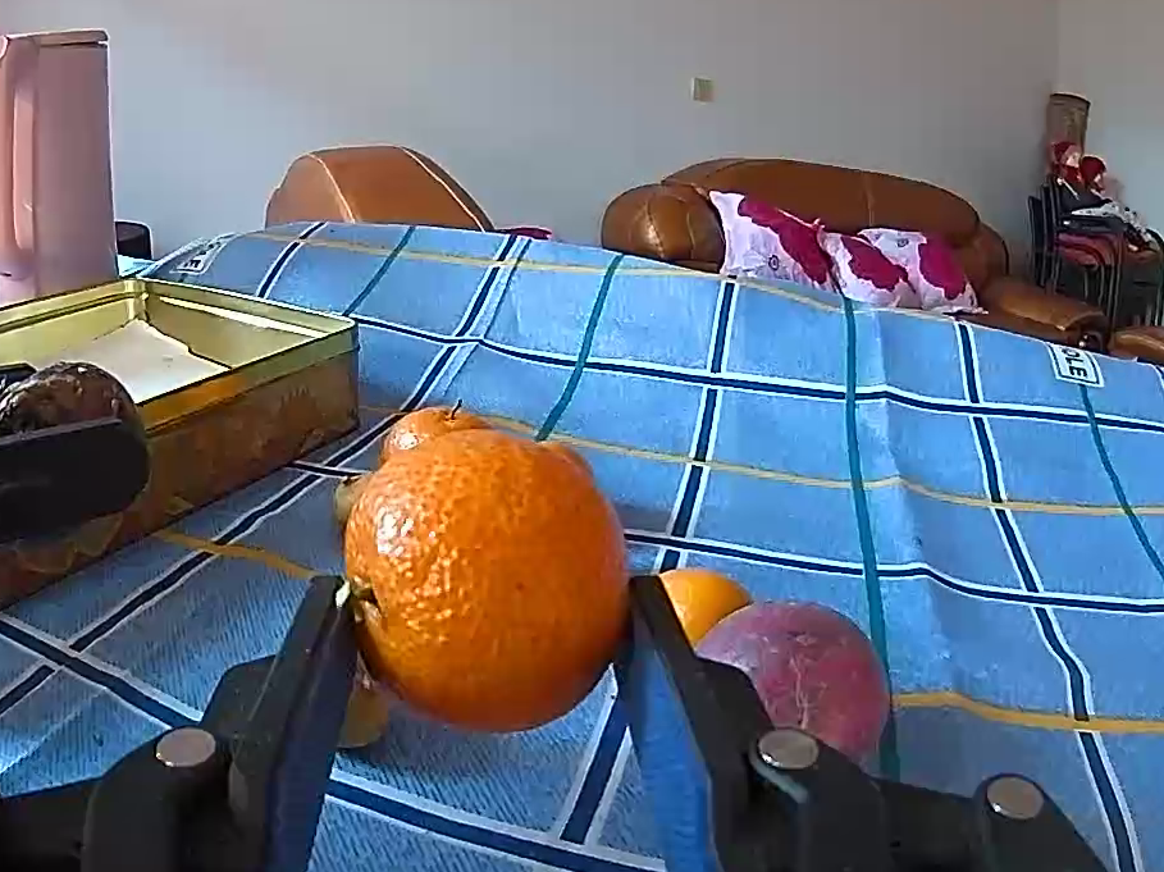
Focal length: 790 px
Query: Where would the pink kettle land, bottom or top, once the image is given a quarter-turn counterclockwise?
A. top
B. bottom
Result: B
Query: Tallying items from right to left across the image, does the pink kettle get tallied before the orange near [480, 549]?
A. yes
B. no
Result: B
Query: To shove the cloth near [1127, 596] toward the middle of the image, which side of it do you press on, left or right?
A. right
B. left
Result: A
